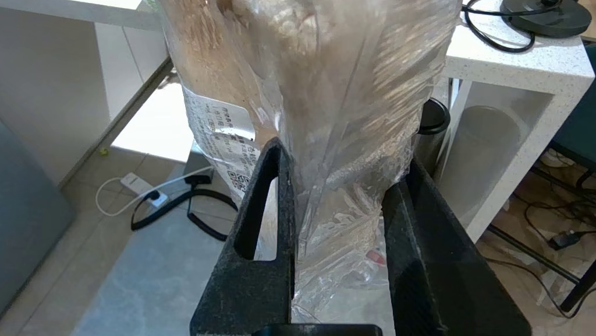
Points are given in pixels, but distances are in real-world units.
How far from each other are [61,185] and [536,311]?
5.300ft

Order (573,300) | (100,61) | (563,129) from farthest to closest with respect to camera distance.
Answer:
(100,61) > (573,300) > (563,129)

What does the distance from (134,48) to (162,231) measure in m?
0.783

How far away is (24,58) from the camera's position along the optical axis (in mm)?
1076

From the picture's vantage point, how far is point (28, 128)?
1138 mm

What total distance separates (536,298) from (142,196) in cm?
135.2

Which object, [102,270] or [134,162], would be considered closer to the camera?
[102,270]

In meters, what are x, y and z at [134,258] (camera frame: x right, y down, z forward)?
(-0.530, 0.291, 1.227)

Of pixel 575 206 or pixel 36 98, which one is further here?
pixel 575 206

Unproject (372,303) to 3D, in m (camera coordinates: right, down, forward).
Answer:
(0.218, 0.394, 1.103)

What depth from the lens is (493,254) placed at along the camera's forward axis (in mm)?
1267

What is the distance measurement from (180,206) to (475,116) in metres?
1.000

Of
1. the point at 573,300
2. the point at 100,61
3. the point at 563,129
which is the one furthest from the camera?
the point at 100,61

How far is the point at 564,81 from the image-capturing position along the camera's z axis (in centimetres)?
53.3

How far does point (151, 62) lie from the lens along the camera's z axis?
1.666m

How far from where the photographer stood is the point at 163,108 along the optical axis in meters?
1.669

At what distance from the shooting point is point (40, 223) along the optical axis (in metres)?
1.170

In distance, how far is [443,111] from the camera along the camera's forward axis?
1192 mm

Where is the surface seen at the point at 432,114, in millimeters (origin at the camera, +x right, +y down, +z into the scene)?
(426, -170, 1182)

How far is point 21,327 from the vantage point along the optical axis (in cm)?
110.0

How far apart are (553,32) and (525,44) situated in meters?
0.051

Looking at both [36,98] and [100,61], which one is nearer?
[36,98]

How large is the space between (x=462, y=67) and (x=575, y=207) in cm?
117.3
